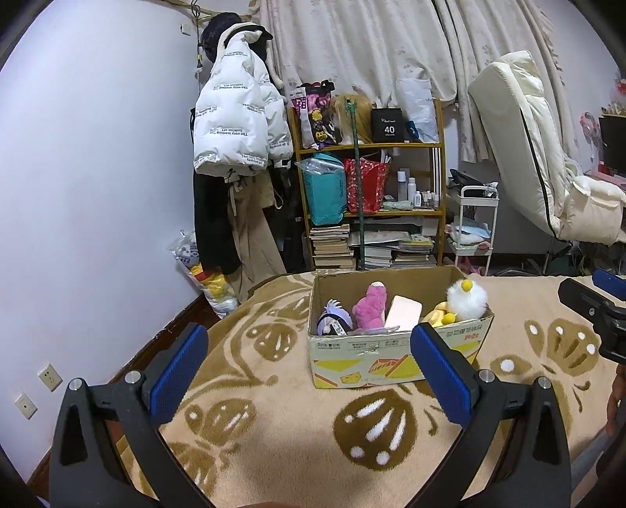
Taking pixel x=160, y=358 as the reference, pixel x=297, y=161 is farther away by 97.7cm.
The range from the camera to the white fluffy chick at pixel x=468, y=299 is 26.1cm.
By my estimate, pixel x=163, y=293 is 102.6cm from the camera.
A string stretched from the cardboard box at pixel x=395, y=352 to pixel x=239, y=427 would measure 23.6cm.
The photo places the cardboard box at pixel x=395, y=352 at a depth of 26.5cm.
